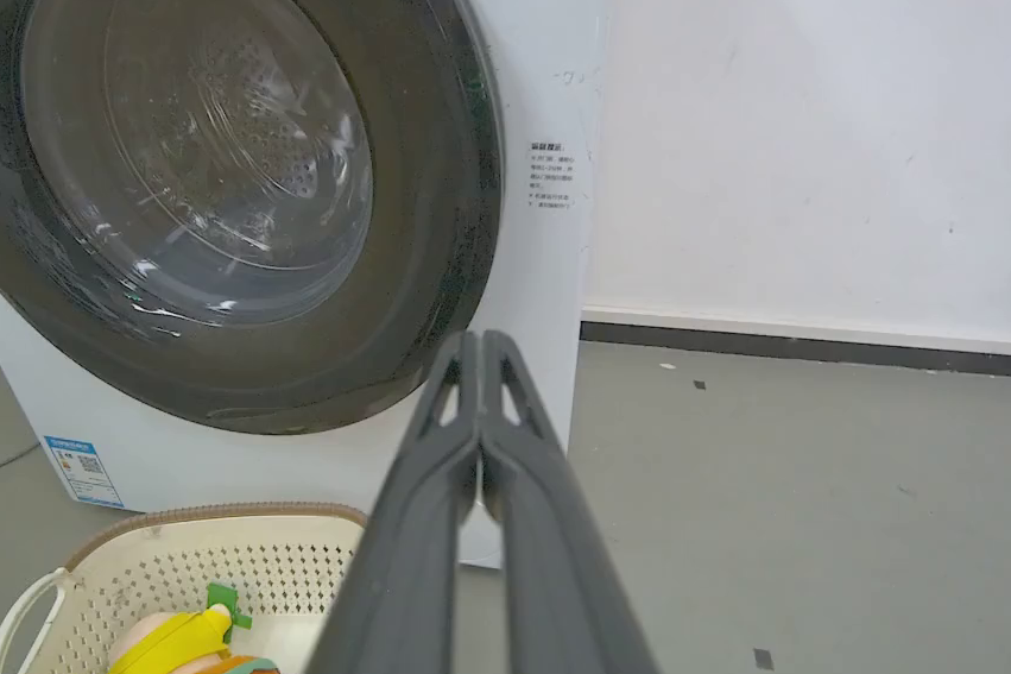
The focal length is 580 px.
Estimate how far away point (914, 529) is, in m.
0.701
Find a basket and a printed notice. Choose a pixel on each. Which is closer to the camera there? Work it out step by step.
Basket: at (273, 550), depth ≈ 57.4 cm
Printed notice: at (553, 164), depth ≈ 39.6 cm
Compare the depths: 39.6 < 57.4
Closer: printed notice
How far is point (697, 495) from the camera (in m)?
0.762
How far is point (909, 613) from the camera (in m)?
0.608
